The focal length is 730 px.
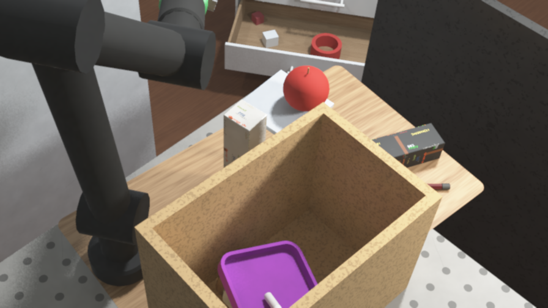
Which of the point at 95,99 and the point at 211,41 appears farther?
the point at 211,41

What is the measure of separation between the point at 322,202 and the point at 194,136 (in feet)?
0.844

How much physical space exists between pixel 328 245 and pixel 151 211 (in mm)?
269

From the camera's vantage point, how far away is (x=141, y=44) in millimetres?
738

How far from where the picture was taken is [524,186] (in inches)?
56.00

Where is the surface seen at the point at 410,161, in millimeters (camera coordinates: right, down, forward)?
(218, 12, 1163)

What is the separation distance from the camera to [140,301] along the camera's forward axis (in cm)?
100.0

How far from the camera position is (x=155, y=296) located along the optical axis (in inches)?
35.62

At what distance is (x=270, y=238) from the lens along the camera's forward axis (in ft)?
3.521

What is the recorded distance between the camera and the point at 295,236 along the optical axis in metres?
1.077

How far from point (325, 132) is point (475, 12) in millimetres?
479

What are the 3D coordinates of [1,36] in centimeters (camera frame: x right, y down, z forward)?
(-23.3, -10.1, 62.5)

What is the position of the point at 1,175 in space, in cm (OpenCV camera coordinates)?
(-52.9, 4.2, 141.8)

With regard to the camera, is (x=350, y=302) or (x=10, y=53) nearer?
(x=10, y=53)

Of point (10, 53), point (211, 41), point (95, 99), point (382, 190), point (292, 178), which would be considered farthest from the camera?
point (292, 178)

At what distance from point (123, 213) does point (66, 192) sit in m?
0.736

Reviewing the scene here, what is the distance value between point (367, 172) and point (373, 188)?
0.025m

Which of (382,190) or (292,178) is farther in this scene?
(292,178)

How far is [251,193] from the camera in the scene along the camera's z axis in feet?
3.075

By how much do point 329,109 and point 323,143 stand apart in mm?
55

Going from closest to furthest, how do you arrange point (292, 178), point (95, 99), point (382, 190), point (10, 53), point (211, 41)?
point (10, 53) < point (95, 99) < point (211, 41) < point (382, 190) < point (292, 178)

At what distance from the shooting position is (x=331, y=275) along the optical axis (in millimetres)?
790

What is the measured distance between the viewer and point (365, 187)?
95.7 centimetres
